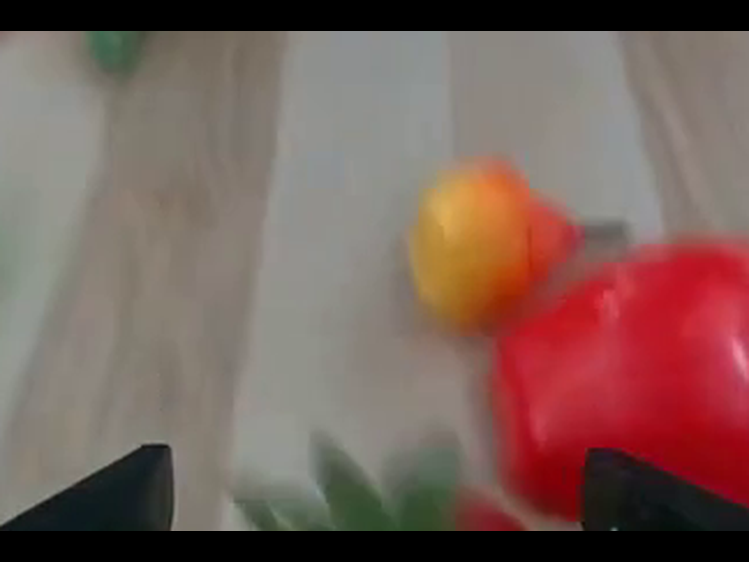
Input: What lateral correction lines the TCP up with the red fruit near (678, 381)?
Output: right 0.046 m
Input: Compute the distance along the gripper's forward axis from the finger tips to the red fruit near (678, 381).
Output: 0.010 m
